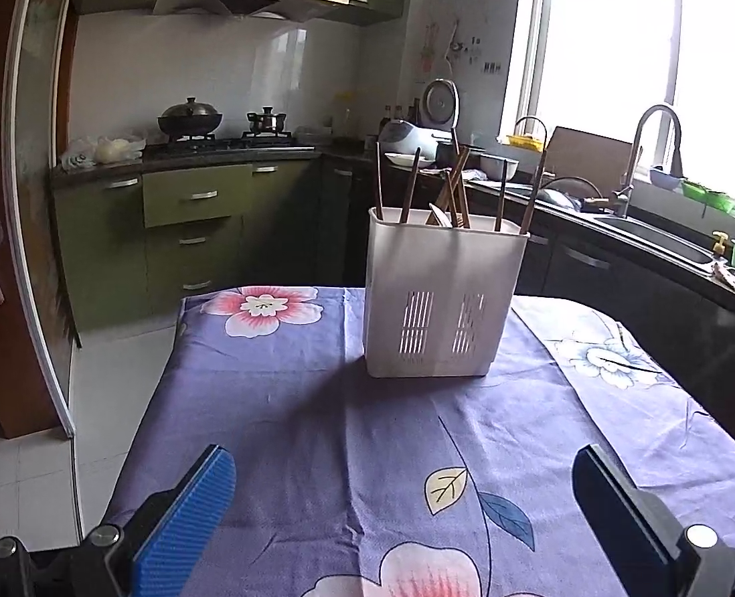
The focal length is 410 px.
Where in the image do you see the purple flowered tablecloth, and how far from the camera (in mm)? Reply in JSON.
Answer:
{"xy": [340, 447], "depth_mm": 313}

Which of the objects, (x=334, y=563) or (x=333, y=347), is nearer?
(x=334, y=563)

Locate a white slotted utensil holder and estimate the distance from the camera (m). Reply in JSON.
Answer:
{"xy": [444, 296], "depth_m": 0.371}

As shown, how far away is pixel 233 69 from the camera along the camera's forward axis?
6.481 ft

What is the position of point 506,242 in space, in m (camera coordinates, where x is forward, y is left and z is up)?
(0.352, -0.123, 0.052)

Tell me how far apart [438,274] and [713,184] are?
1.431 meters

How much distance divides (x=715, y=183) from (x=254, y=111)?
7.480 ft

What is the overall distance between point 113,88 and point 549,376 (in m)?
2.298

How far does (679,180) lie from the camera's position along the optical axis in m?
1.090

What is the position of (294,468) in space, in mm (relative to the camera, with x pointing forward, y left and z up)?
(288, 57, -126)

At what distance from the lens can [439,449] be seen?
0.317m

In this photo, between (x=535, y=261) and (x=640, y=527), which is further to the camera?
(x=535, y=261)

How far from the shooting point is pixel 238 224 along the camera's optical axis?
182.1cm

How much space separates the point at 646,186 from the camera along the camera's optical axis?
119.7 cm

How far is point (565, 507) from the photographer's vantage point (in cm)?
25.9

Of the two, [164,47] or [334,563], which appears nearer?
[334,563]

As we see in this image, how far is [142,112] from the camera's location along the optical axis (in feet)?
5.859

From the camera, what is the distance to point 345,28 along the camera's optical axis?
2.207 metres

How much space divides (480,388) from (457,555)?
199 millimetres
